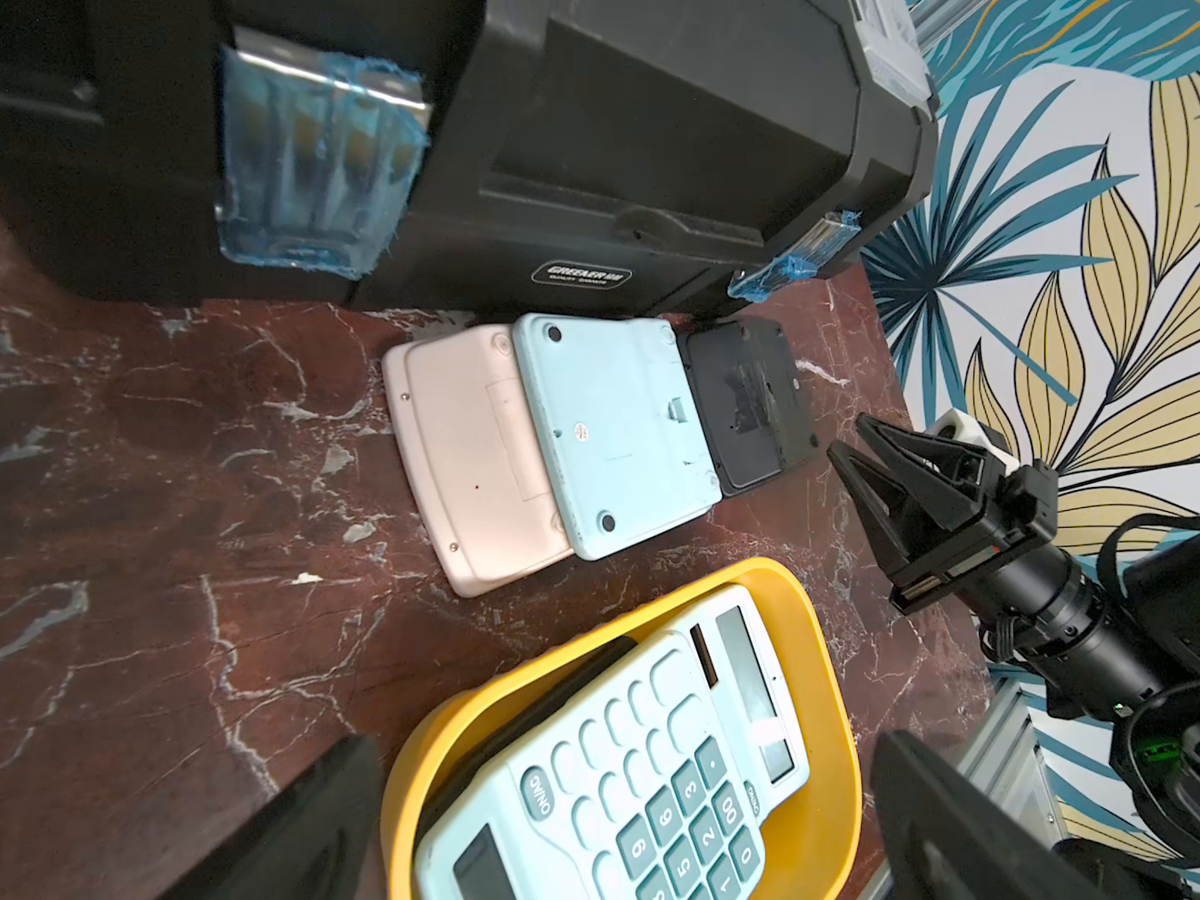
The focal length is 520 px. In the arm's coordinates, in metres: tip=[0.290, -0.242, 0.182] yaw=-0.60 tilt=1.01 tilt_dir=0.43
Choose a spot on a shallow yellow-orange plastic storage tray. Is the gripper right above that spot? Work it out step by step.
Shallow yellow-orange plastic storage tray: at (812, 830)
Spot straight below the gripper: (373, 703)
Offset right in the image: about 0.231 m
Offset up in the image: about -0.071 m
Image right, in the arm's axes = (cos(yaw), sin(yaw)) = (cos(-0.60), sin(-0.60)) = (0.825, -0.565)
Image up, in the arm's axes = (-sin(yaw), cos(yaw)) = (0.565, 0.825)
Move = offset right * image right + offset up * image up = 0.231 * (0.825, -0.565) + (-0.071) * (0.565, 0.825) = (0.150, -0.189) m
Target = tip + move = (0.290, -0.242) + (0.150, -0.189) = (0.440, -0.431) m
Distance to move = sqrt(0.150^2 + (-0.189)^2) = 0.241 m
Lined up (within 0.02 m)? 0.241 >= 0.02, so no
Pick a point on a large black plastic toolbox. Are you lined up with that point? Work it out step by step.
Large black plastic toolbox: at (653, 136)
Spot straight below the gripper: (373, 703)
Offset right in the image: about 0.031 m
Offset up in the image: about 0.182 m
Image right, in the arm's axes = (cos(yaw), sin(yaw)) = (cos(-0.60), sin(-0.60)) = (0.825, -0.565)
Image up, in the arm's axes = (-sin(yaw), cos(yaw)) = (0.565, 0.825)
Move = offset right * image right + offset up * image up = 0.031 * (0.825, -0.565) + 0.182 * (0.565, 0.825) = (0.128, 0.133) m
Target = tip + move = (0.290, -0.242) + (0.128, 0.133) = (0.418, -0.109) m
Distance to move = sqrt(0.128^2 + 0.133^2) = 0.185 m
Lined up (within 0.02 m)? 0.185 >= 0.02, so no
